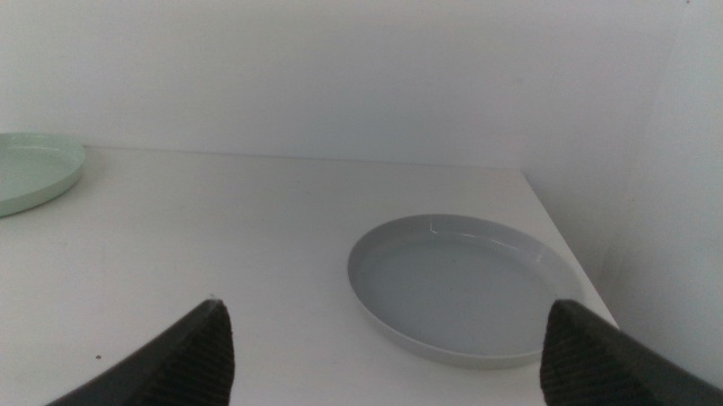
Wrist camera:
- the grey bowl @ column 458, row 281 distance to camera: 42.2 centimeters
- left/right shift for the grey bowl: Right by 7.2 centimeters
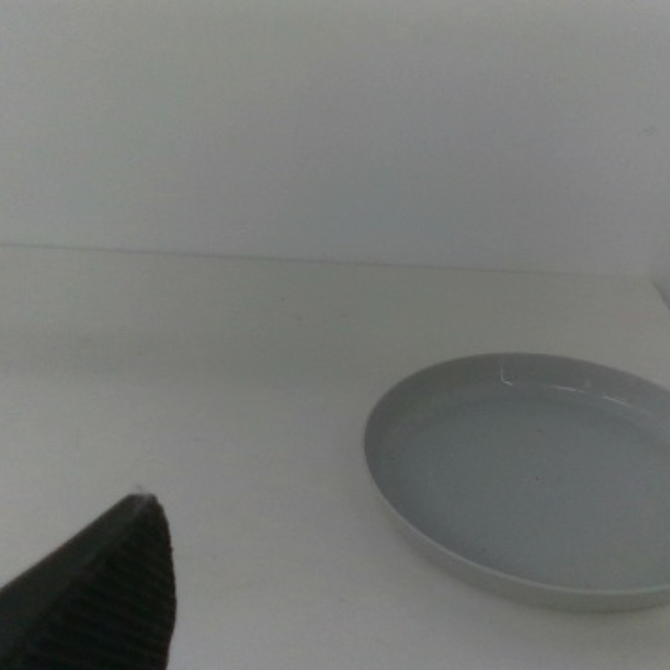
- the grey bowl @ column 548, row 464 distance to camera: 42.2 centimeters
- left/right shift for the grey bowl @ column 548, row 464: Right by 7.4 centimeters
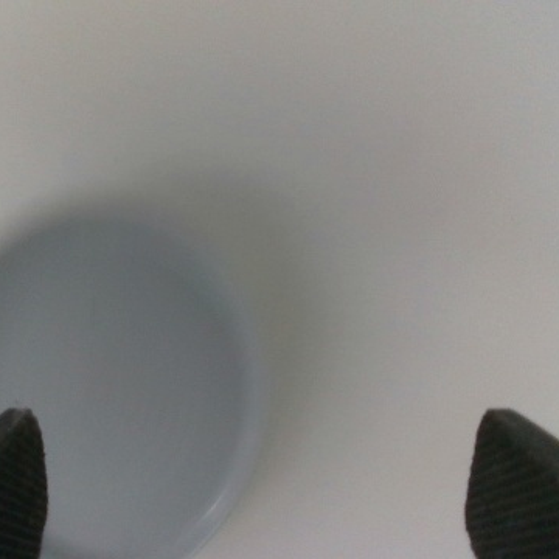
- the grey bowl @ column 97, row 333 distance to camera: 40.0 centimeters
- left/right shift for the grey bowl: Left by 7.7 centimeters
